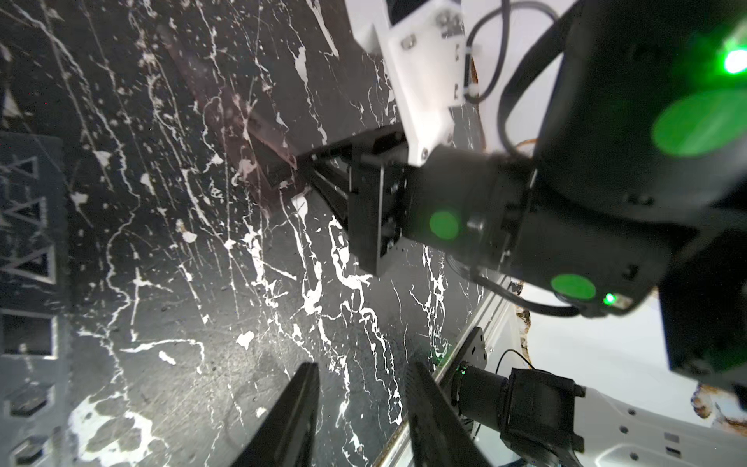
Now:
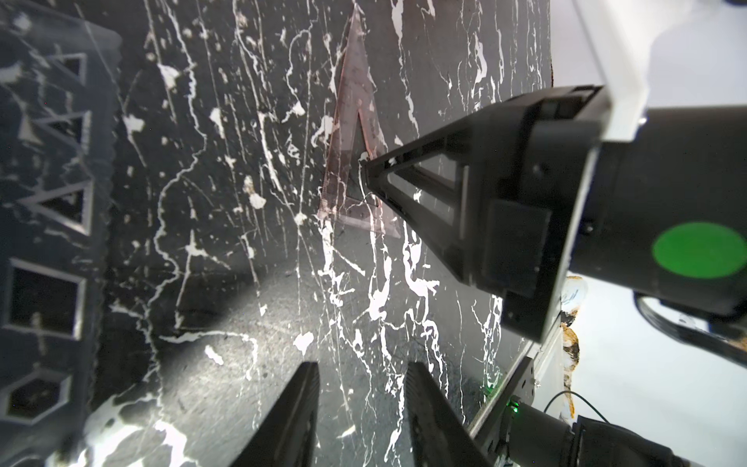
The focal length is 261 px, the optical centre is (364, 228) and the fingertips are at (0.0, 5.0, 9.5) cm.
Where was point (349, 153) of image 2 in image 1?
[268, 185]
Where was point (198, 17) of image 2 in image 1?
[121, 109]
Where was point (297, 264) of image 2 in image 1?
[231, 280]
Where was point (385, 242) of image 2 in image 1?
[313, 250]
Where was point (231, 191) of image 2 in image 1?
[165, 233]
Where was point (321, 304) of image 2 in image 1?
[258, 308]
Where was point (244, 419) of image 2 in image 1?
[199, 403]
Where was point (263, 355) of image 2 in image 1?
[210, 354]
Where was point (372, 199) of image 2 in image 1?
[296, 218]
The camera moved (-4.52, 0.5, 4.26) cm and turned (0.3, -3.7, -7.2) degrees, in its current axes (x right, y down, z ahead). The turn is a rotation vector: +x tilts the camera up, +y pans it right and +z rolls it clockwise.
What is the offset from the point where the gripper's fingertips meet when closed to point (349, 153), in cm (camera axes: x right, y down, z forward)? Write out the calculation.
In image 1: (268, 185)
Lens distortion: small
Without the rotation = (268, 185) rotated by (-0.3, 3.7, 7.2) degrees = (293, 177)
Shift in x = 293 - 349 = -56 px
Pixels from centre = 293 - 364 = -71 px
Depth = (focal length × move right - pixels from centre × move ahead) / shift = (261 × (-4.52) - (-71) × 4.26) / (-56) = (-1179.72 - (-302.46)) / (-56) = -877.26 / (-56) = 15.7 cm
Right of the camera ≈ -0.9 cm
Down from the camera ≈ -4.2 cm
From the fingertips = (right, down, depth) - fingertips = (-0.9, -4.2, 15.7) - (0.0, 5.0, 9.5) = (-0.9, -9.2, 6.2) cm
Between the fingers? no
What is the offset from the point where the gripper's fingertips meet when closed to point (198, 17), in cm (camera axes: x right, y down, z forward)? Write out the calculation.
In image 1: (121, 109)
Lens distortion: small
Without the rotation = (121, 109) rotated by (-0.3, 3.7, 7.2) degrees = (167, 90)
Shift in y = 90 - 17 = 73 px
Pixels from centre = 90 - 228 = -138 px
Depth = (focal length × move down - pixels from centre × move ahead) / shift = (261 × 0.5 - (-138) × 4.26) / 73 = (130.5 - (-587.88)) / 73 = 718.38 / 73 = 9.8 cm
Right of the camera ≈ -6.3 cm
Down from the camera ≈ -7.5 cm
From the fingertips = (right, down, depth) - fingertips = (-6.3, -7.5, 9.8) - (0.0, 5.0, 9.5) = (-6.3, -12.5, 0.3) cm
Between the fingers? no
